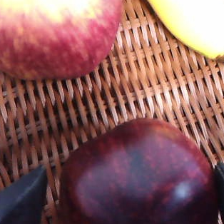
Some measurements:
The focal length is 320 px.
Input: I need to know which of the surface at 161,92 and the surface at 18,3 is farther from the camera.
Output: surface at 161,92
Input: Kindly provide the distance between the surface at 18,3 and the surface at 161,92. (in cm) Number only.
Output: 9.2
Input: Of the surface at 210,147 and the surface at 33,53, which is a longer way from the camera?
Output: surface at 210,147
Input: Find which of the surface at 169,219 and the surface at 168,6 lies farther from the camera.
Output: surface at 168,6
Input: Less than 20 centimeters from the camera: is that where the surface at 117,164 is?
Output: Yes
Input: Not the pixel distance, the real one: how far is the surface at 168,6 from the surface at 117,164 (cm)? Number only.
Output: 9.2
